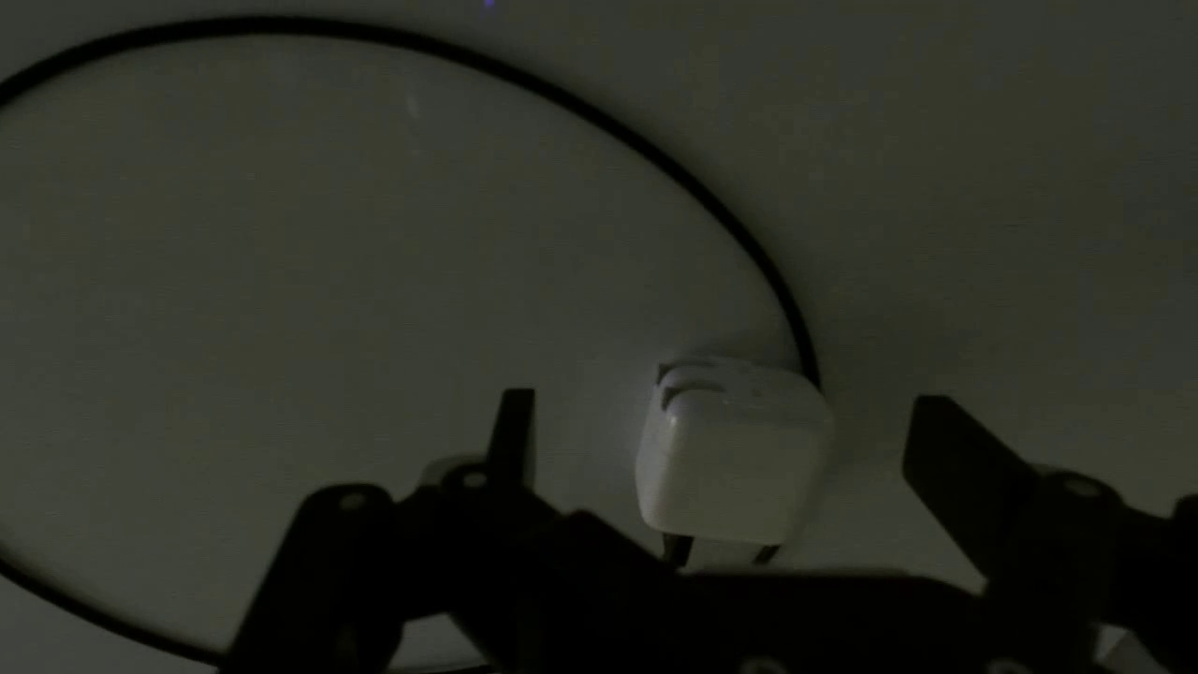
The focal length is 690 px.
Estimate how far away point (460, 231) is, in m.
0.181
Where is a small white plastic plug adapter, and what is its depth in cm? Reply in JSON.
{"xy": [736, 460], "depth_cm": 18.7}
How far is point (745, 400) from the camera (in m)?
0.184
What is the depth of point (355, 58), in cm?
16.2
